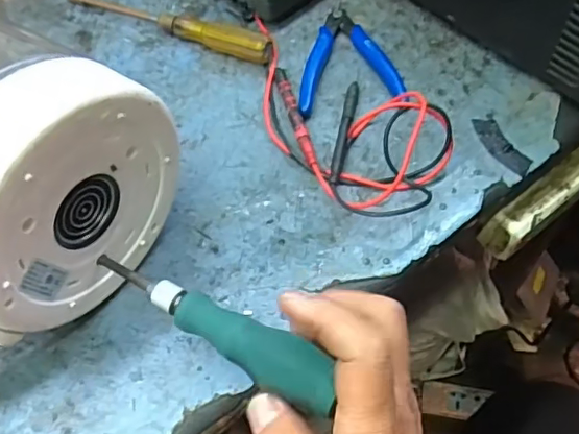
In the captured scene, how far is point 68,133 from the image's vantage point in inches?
11.14

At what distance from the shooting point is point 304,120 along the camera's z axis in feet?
1.469

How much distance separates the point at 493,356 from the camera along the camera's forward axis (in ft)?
3.710

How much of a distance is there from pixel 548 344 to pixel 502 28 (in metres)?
0.832

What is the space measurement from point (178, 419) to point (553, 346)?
0.956 m

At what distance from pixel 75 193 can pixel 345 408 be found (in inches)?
6.90

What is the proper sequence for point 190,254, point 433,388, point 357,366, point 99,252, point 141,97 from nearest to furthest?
point 357,366
point 141,97
point 99,252
point 190,254
point 433,388

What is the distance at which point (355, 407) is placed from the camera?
261 mm

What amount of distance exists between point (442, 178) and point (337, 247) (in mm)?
90

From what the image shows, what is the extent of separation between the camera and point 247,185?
425 millimetres

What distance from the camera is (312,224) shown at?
0.404m

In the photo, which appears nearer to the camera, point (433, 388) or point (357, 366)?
point (357, 366)

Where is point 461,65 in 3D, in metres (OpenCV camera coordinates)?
(0.136, -0.120, 0.474)

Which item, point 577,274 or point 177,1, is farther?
point 577,274

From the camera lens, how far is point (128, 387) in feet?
1.155

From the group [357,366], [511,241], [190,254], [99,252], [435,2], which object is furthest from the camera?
[435,2]

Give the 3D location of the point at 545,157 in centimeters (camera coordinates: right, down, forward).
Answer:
(17.8, -4.2, 41.8)

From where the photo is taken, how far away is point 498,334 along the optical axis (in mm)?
1125

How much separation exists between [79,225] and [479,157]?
0.269 m

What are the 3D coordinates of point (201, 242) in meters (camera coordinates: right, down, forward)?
(-0.059, 0.017, 0.403)

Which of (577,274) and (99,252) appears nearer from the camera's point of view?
(99,252)

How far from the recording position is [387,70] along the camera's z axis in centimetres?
46.4

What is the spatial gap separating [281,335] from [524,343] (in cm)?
93.5
